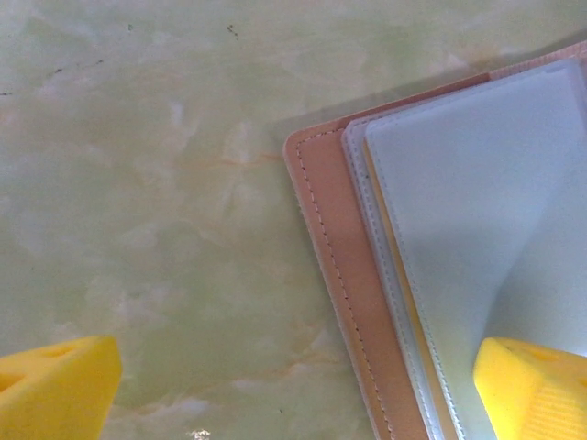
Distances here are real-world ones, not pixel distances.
A straight line from the spot at pixel (455, 318) to the spot at pixel (370, 111) would be 0.063 m long.
The spot at pixel (219, 400) is at a depth of 0.098 m.
The spot at pixel (12, 237) lies at roughly 0.099 m from the camera.
Along the camera's viewing axis, the spot at pixel (230, 368) is 0.099 m out.
The distance from the camera to the spot at pixel (370, 111) comes out to 0.102 m.
The distance between the lens and the spot at pixel (339, 313) is 0.100 m.
The spot at pixel (252, 194) lies at roughly 0.101 m from the camera.
